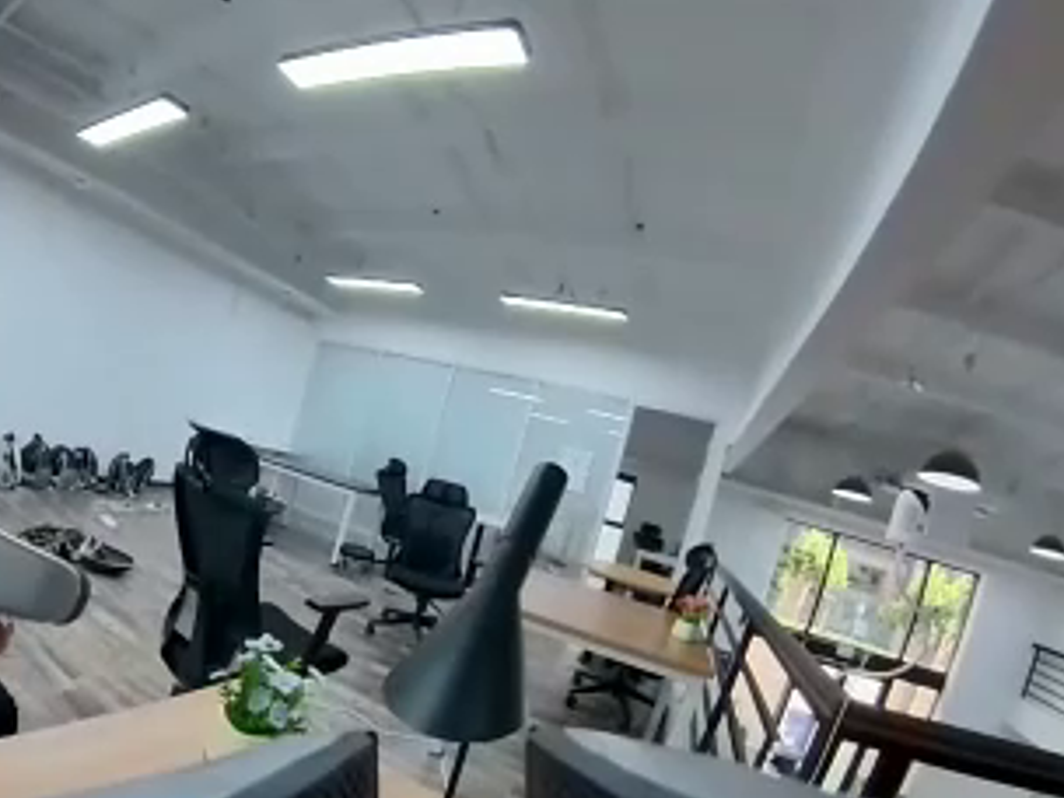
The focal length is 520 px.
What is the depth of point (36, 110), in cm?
308.1
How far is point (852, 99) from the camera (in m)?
1.911
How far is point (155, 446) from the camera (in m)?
5.298
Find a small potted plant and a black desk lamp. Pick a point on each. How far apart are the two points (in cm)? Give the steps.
Small potted plant: at (264, 701), depth ~ 63.8 cm
Black desk lamp: at (460, 691), depth ~ 44.6 cm
Difference in the image plane ~ 27.7 cm
Depth difference = 63.8 - 44.6 = 19.2 cm
Total distance = sqrt(difference in the image plane**2 + depth difference**2) = sqrt(27.7**2 + 19.2**2) = 33.7 cm
